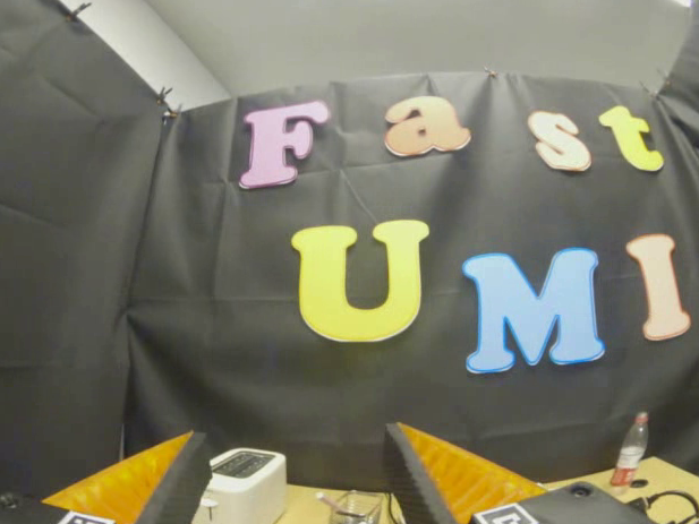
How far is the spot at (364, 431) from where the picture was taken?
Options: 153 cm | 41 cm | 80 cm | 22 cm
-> 80 cm
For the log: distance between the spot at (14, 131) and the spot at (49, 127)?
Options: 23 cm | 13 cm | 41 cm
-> 13 cm
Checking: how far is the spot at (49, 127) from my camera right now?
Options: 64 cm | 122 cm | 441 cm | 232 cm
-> 64 cm
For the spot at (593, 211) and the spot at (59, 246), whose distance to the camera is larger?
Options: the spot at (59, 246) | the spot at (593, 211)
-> the spot at (593, 211)
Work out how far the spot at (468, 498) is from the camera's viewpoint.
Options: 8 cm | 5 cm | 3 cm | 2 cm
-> 8 cm
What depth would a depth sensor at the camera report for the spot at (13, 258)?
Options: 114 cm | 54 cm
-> 54 cm
